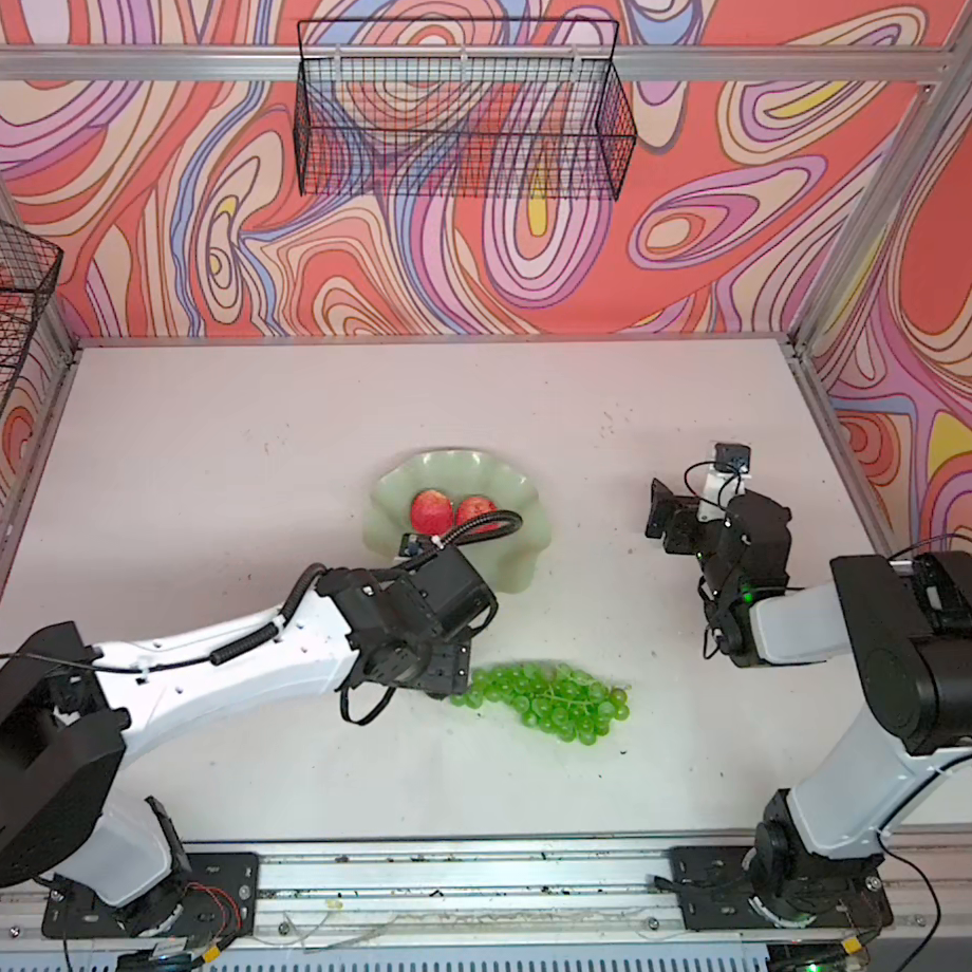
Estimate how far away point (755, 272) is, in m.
1.198
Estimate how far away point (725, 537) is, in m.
0.789
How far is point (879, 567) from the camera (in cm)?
54.9
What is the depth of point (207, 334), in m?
1.265
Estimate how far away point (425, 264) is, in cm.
117.8
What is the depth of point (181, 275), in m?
1.174
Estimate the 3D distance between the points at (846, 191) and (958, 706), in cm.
83.4
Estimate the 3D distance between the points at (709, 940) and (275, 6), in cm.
108.2
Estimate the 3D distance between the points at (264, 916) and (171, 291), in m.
0.843
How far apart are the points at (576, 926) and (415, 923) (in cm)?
15.3
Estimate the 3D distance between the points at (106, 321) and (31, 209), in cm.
22.1
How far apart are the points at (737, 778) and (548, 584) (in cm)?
28.6
